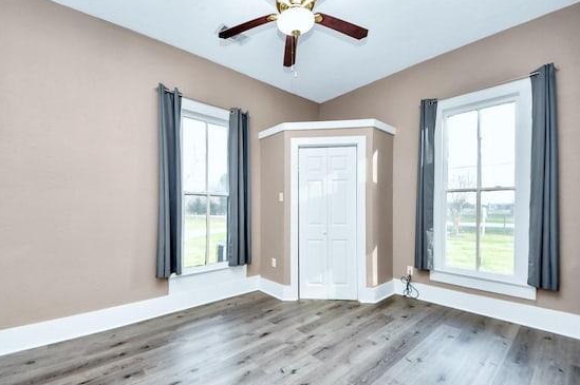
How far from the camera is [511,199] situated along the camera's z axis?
121 inches

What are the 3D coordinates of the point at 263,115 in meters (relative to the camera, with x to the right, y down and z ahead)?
(-0.43, -1.18, 4.21)

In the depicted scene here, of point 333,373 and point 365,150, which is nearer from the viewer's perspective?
point 333,373

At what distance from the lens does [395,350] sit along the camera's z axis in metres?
2.30

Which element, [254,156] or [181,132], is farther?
[254,156]

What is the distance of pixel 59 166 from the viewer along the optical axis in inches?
95.0

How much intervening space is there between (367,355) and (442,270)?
5.82ft

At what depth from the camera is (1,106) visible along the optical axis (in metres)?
2.17

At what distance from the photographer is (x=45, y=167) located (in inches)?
92.3

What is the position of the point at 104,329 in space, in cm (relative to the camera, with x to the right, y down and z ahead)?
(-187, 138, 255)

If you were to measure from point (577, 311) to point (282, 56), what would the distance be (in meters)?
4.09

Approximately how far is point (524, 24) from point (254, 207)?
12.1 feet

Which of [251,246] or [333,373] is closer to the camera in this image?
[333,373]

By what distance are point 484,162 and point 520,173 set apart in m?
0.36

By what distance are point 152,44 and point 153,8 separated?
50cm

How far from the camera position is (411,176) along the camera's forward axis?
3820mm

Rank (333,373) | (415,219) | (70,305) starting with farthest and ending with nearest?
(415,219) > (70,305) > (333,373)

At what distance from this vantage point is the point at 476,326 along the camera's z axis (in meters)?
2.82

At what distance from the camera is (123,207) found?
2.78 m

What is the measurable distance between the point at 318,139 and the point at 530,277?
8.75 feet

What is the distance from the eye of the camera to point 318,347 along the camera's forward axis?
2326 mm

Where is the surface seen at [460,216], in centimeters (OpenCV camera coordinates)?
(206, 31, 343)

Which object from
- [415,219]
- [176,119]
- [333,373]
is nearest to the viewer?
[333,373]
